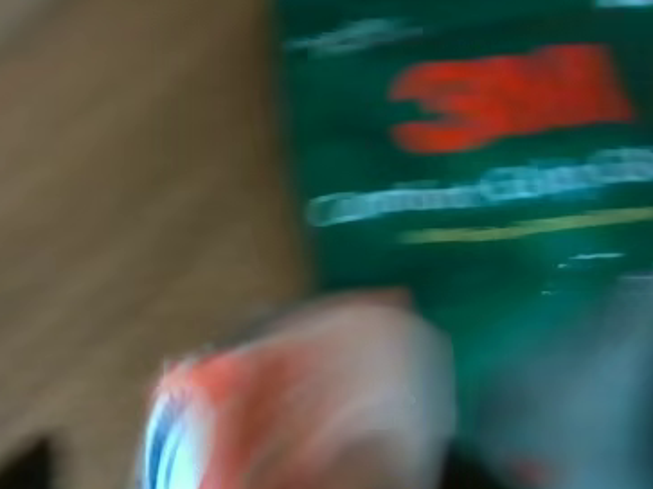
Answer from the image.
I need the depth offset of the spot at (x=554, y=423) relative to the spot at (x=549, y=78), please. -4.0 cm
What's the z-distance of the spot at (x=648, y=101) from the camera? 18.5 cm
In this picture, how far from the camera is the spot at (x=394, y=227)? 17.1 cm
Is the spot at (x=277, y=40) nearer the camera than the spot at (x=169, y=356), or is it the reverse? the spot at (x=169, y=356)
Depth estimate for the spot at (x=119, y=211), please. 20.2 cm
